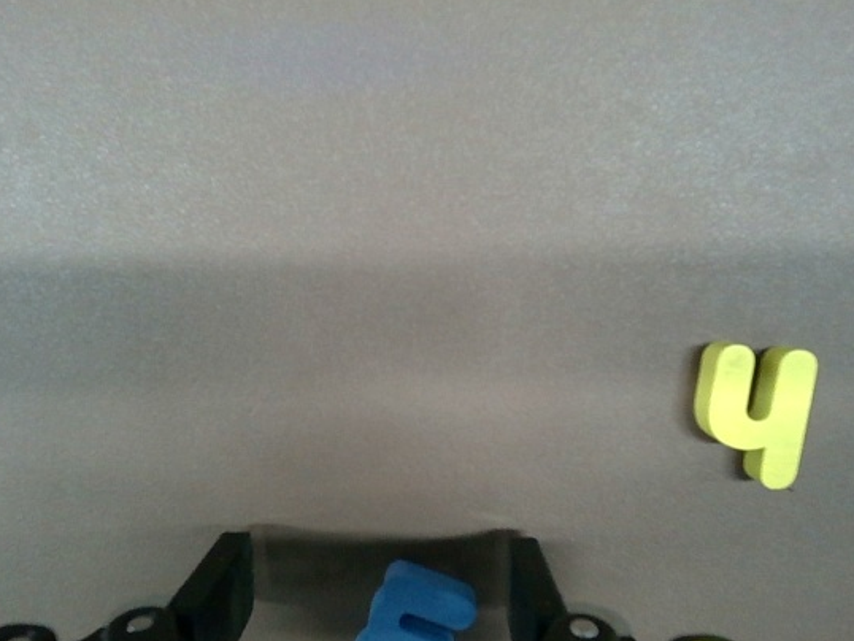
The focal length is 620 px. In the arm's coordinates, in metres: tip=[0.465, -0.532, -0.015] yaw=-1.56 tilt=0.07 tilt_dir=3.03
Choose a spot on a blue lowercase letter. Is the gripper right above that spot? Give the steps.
Blue lowercase letter: at (410, 637)
Going straight down, the gripper lands at: (379, 580)
Error right in the picture ~ 0.009 m
Error up in the picture ~ -0.006 m
Picture right, in the arm's axes = (cos(yaw), sin(yaw)) = (cos(-1.56), sin(-1.56)) = (0.011, -1.000)
Picture up, in the arm's axes = (-sin(yaw), cos(yaw)) = (1.000, 0.011)
Move = error right * picture right + error up * picture up = 0.009 * (0.011, -1.000) + (-0.006) * (1.000, 0.011) = (-0.006, -0.009) m
Goal = tip + move = (0.465, -0.532) + (-0.006, -0.009) = (0.459, -0.541) m
Length of the move = sqrt((-0.006)**2 + (-0.009)**2) = 0.011 m
Lined up (within 0.02 m)? 0.011 < 0.02, so yes
